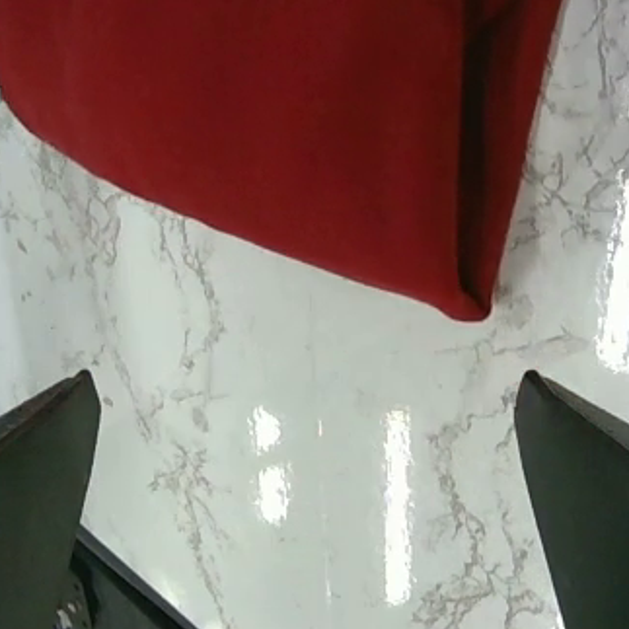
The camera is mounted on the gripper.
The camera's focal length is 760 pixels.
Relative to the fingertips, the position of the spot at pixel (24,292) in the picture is higher.
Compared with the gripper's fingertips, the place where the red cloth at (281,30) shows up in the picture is higher.
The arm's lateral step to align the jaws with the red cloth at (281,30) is 0.6 centimetres to the left.
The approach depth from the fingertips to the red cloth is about 9.8 centimetres.
